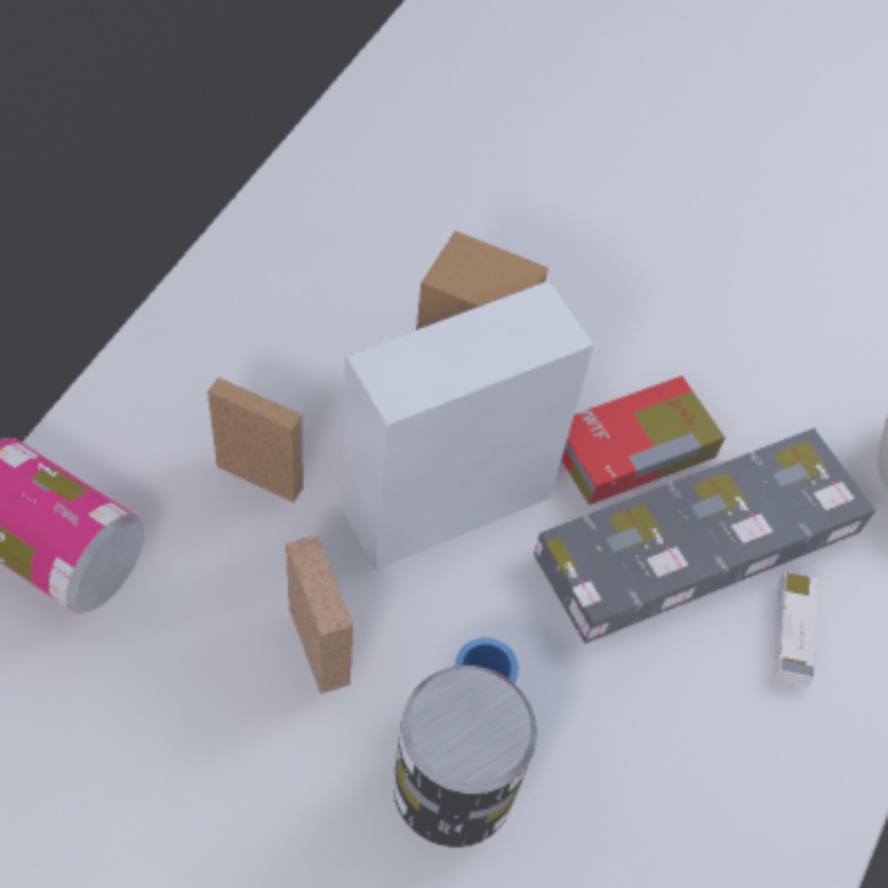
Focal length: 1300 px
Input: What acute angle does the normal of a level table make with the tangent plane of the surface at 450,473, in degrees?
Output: 0°.
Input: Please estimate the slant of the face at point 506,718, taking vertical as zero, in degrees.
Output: 90°.
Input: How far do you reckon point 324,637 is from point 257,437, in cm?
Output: 16.2 cm.
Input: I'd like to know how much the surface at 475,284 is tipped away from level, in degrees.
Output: 0°.
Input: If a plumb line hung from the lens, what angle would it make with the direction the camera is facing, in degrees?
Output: 34°.
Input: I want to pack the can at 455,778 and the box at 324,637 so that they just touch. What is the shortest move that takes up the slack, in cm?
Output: 5.7 cm.
